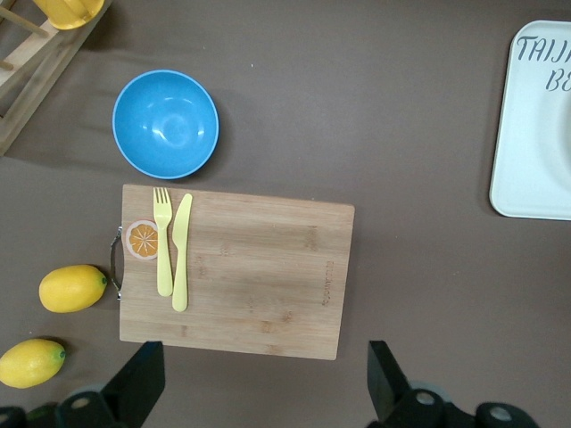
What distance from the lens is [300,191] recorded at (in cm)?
49.7

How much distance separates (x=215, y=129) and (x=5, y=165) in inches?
12.27

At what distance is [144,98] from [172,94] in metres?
0.04

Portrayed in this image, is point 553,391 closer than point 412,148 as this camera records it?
No

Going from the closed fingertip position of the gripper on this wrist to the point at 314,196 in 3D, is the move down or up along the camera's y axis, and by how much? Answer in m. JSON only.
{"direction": "up", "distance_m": 0.093}

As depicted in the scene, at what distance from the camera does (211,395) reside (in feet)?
1.77

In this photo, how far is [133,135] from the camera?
17.67 inches

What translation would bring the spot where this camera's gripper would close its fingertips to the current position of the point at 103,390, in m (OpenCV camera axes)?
(-0.051, -0.005, -0.051)

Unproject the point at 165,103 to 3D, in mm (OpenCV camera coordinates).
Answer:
(-163, -152, 457)

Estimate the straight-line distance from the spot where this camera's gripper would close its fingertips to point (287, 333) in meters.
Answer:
0.37

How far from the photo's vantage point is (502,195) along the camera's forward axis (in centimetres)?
49.9

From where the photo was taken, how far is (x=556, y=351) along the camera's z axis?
0.54 meters

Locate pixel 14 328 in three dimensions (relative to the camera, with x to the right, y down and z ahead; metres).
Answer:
(-0.415, 0.168, 0.520)

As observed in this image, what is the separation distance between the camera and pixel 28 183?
0.49 m

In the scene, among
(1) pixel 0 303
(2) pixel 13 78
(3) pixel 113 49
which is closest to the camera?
(2) pixel 13 78

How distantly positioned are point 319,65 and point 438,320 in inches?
16.37

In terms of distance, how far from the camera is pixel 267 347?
0.52 m

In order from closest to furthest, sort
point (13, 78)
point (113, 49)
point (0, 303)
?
point (13, 78) → point (113, 49) → point (0, 303)

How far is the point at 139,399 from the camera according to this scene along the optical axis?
0.414 feet

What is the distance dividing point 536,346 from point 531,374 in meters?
0.05

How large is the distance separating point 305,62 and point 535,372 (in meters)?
0.59

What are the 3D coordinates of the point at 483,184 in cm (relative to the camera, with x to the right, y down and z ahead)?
(28.3, -4.9, 49.9)

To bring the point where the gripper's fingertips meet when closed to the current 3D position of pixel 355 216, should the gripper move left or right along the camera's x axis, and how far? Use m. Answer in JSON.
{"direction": "right", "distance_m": 0.108}

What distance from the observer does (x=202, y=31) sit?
0.46 metres

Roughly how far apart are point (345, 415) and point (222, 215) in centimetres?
37.3

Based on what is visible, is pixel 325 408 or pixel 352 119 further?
pixel 325 408
